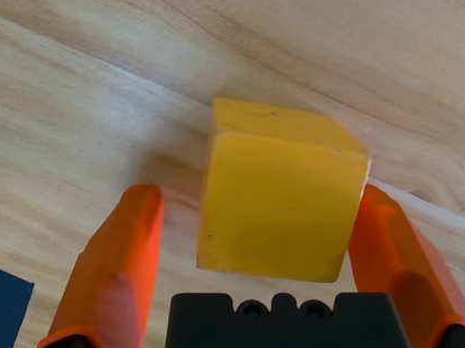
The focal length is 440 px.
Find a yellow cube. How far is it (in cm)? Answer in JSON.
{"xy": [278, 191], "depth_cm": 10.9}
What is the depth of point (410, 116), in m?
0.144
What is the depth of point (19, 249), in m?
0.155
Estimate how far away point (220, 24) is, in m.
0.131
